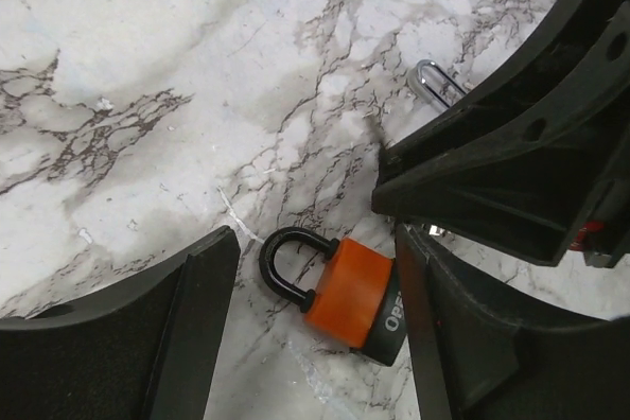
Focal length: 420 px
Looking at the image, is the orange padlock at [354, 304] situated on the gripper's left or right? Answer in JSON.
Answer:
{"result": "right"}
